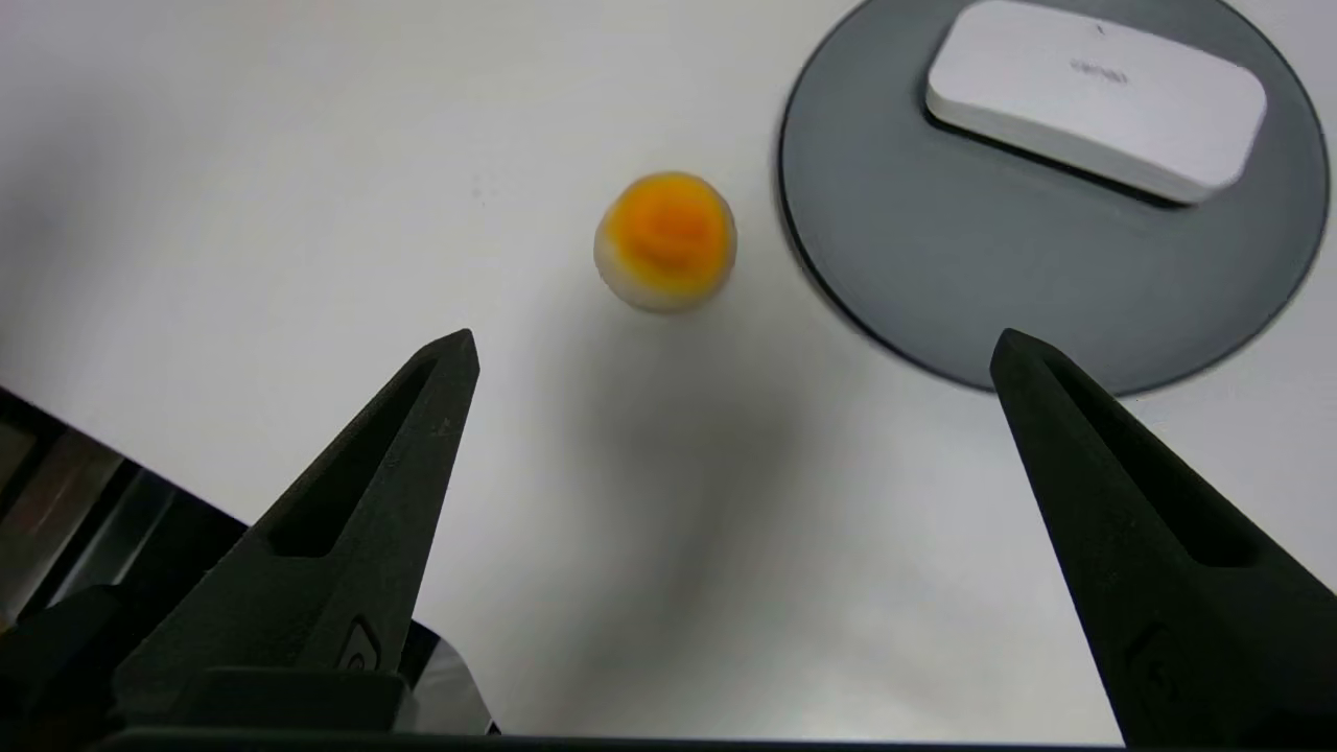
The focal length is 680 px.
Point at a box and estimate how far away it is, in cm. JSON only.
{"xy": [1096, 94], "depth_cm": 29.7}
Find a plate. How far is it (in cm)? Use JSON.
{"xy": [971, 272], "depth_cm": 31.2}
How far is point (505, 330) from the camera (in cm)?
33.3
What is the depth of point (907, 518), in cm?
29.0
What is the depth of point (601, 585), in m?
0.290
